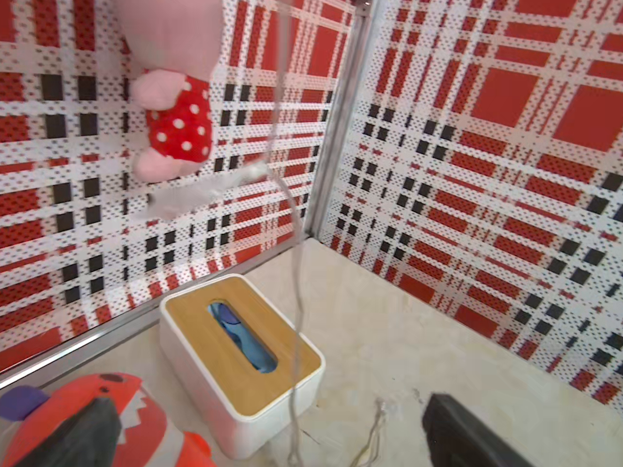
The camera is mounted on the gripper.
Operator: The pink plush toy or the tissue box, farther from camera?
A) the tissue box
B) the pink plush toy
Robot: A)
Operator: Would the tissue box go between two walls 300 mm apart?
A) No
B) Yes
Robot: B)
